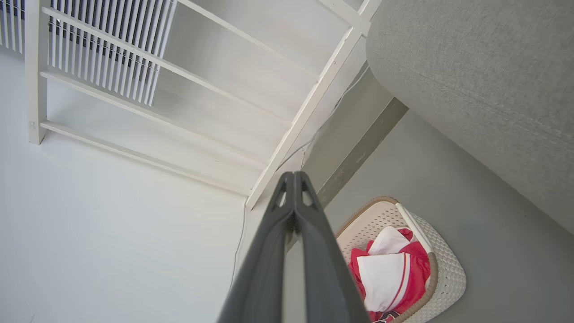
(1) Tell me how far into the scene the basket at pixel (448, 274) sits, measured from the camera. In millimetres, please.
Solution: 347 millimetres
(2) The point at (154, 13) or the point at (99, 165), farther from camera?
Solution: the point at (99, 165)
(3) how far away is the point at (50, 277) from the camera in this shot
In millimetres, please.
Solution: 691 millimetres
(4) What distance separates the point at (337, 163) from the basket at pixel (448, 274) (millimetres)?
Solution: 497 millimetres
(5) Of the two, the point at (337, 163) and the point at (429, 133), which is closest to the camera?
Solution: the point at (429, 133)
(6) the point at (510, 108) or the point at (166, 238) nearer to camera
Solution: the point at (510, 108)
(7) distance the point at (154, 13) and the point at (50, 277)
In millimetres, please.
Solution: 944 millimetres
